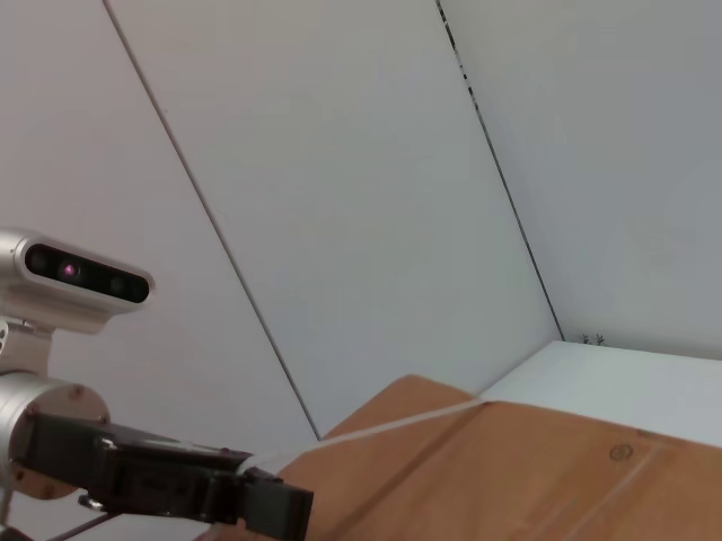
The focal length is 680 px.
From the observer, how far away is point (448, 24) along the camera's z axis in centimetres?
97.6

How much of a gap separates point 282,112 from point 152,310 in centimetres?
28.6

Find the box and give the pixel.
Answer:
[542, 473]

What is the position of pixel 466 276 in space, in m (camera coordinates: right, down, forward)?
(0.145, 0.007, 1.012)

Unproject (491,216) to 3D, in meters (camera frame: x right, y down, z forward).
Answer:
(0.185, -0.083, 1.031)

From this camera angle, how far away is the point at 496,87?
0.959m

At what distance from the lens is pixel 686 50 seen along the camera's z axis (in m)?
0.710

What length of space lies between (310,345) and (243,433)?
136 mm

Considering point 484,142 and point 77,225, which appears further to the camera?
point 484,142

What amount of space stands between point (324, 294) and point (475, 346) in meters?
0.274

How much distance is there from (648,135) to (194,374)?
1.954 feet

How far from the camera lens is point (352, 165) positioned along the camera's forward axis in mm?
900

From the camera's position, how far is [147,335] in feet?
2.535

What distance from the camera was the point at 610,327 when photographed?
3.308 feet

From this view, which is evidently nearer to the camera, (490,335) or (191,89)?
(191,89)

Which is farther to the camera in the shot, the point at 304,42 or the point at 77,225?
the point at 304,42

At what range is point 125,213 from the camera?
0.755m

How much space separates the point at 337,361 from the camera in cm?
90.3
